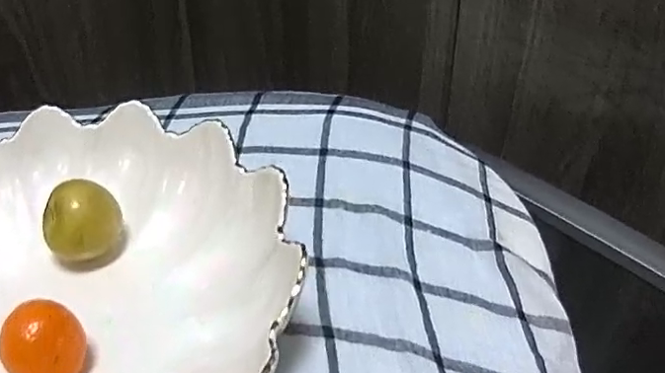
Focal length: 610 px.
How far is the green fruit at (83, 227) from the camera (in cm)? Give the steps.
Physical size: about 4.7 cm
Endpoints: (83, 180), (83, 261)
Apparent size = 261 - 180 = 81 px
Distance from the camera = focal length * physical size / apparent size = 610 * 4.7 / 81 = 35.4 cm
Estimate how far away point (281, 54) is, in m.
0.650
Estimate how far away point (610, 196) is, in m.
0.433
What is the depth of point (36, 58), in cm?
62.6
